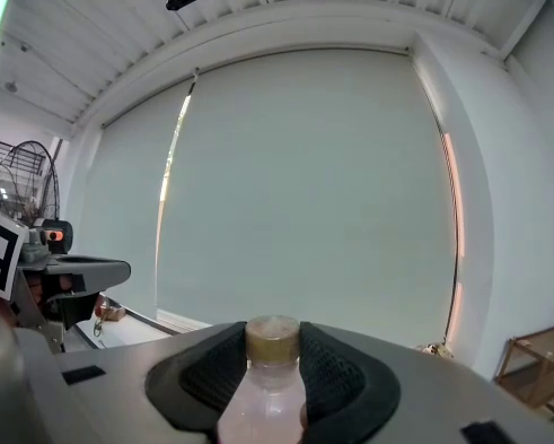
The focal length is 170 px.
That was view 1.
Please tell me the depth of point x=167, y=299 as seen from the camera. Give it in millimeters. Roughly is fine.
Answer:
913
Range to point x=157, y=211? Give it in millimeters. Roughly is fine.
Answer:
1038
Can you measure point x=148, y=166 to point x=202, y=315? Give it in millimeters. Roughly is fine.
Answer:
1184
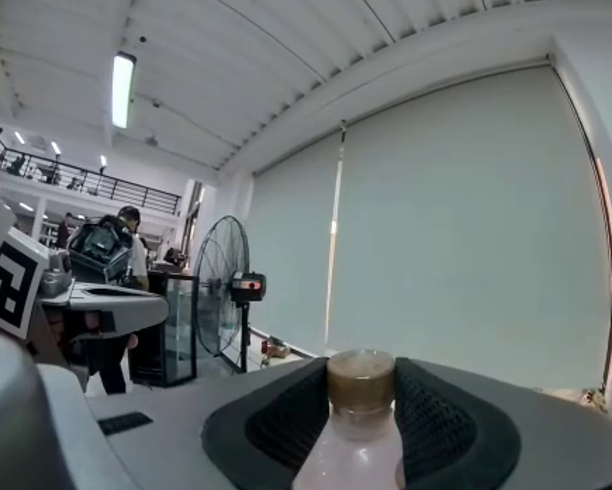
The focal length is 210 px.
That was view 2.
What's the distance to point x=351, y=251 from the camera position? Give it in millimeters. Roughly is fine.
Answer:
1536
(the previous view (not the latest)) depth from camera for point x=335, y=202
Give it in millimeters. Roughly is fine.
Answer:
792
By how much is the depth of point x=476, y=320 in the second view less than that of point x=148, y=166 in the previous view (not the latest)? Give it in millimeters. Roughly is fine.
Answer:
326
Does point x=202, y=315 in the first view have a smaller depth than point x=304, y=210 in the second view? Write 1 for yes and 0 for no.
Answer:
1
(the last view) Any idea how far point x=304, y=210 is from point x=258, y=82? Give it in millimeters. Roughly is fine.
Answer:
1402
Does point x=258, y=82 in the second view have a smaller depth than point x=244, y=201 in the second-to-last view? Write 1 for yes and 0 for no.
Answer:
0
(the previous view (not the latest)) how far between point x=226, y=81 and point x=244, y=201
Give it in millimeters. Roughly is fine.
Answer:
1014
